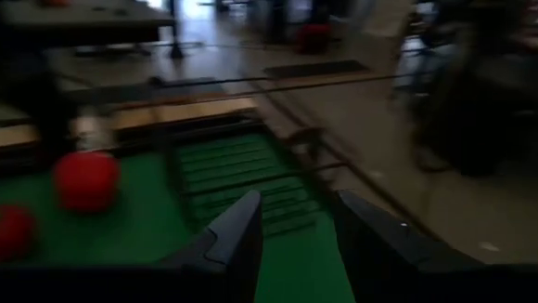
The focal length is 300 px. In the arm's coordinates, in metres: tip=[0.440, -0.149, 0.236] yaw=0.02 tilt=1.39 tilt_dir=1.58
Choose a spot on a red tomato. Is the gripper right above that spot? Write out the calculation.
Red tomato: at (5, 222)
Where the gripper would land: below the picture
Gap right in the picture ≈ -0.288 m
Gap up in the picture ≈ 0.151 m
Picture right, in the arm's axes = (cos(yaw), sin(yaw)) = (cos(0.02), sin(0.02)) = (1.000, 0.020)
Picture up, in the arm's axes = (-sin(yaw), cos(yaw)) = (-0.020, 1.000)
Move = gap right × picture right + gap up × picture up = -0.288 × (1.000, 0.020) + 0.151 × (-0.020, 1.000) = (-0.291, 0.145) m
New position = tip + move = (0.440, -0.149) + (-0.291, 0.145) = (0.149, -0.004) m
Length of the move = √((-0.291)² + 0.145²) = 0.325 m
Lined up (within 0.02 m)? 0.325 ≥ 0.02, so no
